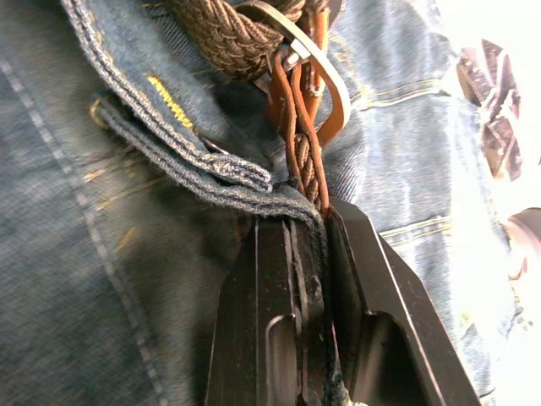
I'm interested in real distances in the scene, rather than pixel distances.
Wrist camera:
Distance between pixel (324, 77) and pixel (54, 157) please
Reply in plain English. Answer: Measured point to point, pixel (324, 77) and pixel (54, 157) are 7.5 centimetres apart.
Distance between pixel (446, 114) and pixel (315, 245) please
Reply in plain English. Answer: Measured point to point, pixel (446, 114) and pixel (315, 245) are 22.7 centimetres apart.
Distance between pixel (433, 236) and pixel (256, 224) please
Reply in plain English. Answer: Measured point to point, pixel (433, 236) and pixel (256, 224) are 17.0 centimetres apart.
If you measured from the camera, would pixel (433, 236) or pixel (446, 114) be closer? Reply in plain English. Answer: Of pixel (433, 236) and pixel (446, 114), the lower depth value goes to pixel (433, 236).
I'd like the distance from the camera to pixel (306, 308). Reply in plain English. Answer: Pixel (306, 308) appears at a camera distance of 6.6 centimetres.
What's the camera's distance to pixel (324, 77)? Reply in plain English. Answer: The picture puts pixel (324, 77) at a depth of 9.6 centimetres.
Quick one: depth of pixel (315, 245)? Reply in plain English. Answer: Pixel (315, 245) sits 7.6 centimetres from the camera.
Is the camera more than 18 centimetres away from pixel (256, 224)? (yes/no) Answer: no
